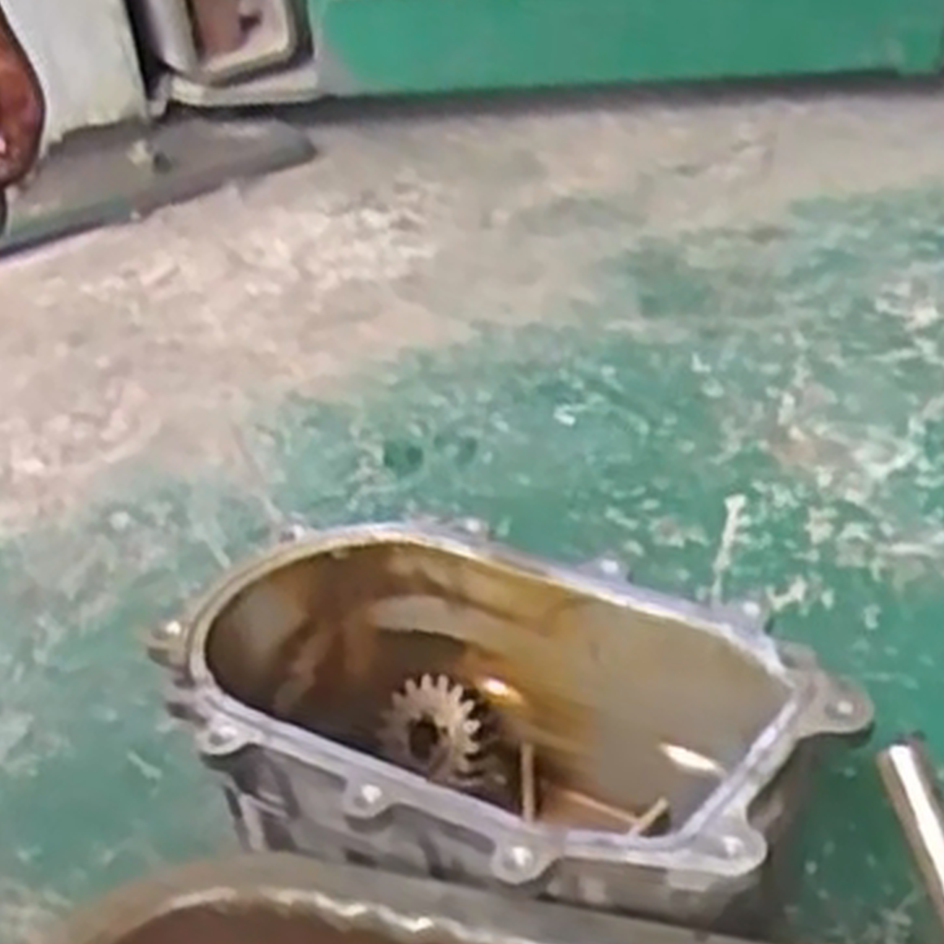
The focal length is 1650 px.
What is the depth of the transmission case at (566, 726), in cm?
67.0
